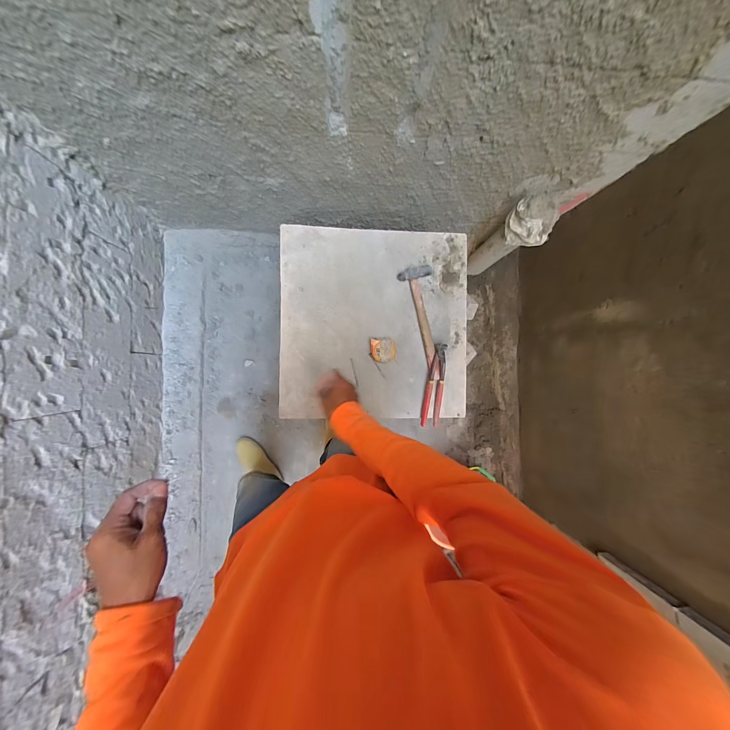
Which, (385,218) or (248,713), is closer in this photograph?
(248,713)

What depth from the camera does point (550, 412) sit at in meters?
1.196

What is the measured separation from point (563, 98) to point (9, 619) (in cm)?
152.1

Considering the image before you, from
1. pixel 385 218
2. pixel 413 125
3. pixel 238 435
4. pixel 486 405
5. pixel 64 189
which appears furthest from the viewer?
pixel 486 405

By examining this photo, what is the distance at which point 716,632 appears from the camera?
2.160ft

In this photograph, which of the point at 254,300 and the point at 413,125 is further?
the point at 254,300

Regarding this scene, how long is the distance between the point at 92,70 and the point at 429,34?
59.6 cm

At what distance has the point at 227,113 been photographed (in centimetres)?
65.5

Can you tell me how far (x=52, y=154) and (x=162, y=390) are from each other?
0.752m

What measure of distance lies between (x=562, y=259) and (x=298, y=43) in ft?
3.314

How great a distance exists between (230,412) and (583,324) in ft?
4.425

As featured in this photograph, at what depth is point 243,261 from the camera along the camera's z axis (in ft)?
4.254

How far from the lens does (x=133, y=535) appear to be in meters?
0.351

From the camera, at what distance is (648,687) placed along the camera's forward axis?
14.3 centimetres

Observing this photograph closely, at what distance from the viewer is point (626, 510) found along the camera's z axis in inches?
34.73

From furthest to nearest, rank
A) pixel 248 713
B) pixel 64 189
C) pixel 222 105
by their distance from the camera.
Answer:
1. pixel 64 189
2. pixel 222 105
3. pixel 248 713

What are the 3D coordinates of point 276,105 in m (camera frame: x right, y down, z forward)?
(-0.178, -0.522, 0.632)

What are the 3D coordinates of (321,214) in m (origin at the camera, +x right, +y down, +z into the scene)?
(-0.153, -0.527, 1.099)

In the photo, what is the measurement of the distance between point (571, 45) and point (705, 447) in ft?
2.721

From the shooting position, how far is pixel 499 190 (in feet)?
3.060

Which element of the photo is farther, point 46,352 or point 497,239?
point 497,239

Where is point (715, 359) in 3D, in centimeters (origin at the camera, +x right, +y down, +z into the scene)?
(75.4, -1.2, 67.6)

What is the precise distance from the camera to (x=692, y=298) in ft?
2.369
